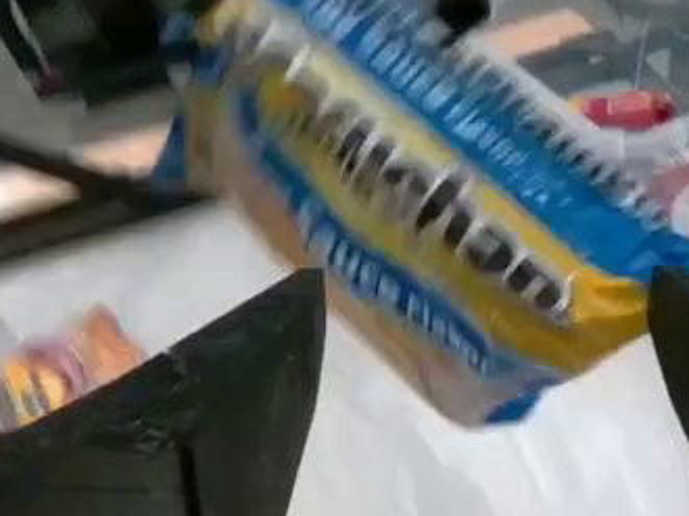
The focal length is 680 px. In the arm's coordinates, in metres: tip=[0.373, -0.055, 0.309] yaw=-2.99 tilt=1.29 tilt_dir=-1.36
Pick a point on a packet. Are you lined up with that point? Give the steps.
Packet: pixel (401, 170)
Going straight down, the gripper lands at: (495, 344)
Offset right in the picture ≈ -0.012 m
Offset up in the picture ≈ 0.024 m
Picture right, in the arm's axes = (cos(yaw), sin(yaw)) = (cos(-2.99), sin(-2.99)) = (-0.989, -0.151)
Picture up, in the arm's axes = (-sin(yaw), cos(yaw)) = (0.151, -0.989)
Move = offset right × picture right + offset up × picture up = -0.012 × (-0.989, -0.151) + 0.024 × (0.151, -0.989) = (0.015, -0.022) m
New position = tip + move = (0.373, -0.055) + (0.015, -0.022) = (0.388, -0.077) m
Length of the move = √(0.015² + (-0.022)²) = 0.027 m
Lined up (within 0.02 m)? 0.027 ≥ 0.02, so no
